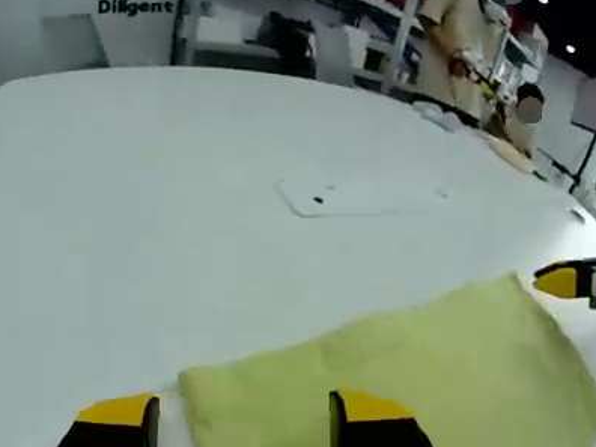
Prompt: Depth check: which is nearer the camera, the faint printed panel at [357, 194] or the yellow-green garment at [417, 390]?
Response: yellow-green garment

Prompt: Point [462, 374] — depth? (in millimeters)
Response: 181

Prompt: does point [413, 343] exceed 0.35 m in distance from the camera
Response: no

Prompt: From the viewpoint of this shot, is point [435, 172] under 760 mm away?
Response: yes

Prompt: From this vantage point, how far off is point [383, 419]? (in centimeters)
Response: 8.3

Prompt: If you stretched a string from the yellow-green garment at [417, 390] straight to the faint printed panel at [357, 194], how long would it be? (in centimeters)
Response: 21.9

